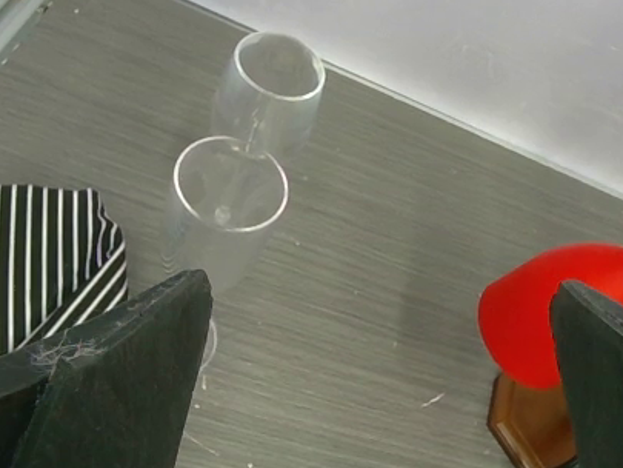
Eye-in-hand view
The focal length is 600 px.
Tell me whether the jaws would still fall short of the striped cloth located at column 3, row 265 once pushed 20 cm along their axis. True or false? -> False.
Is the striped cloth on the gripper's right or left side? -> Left.
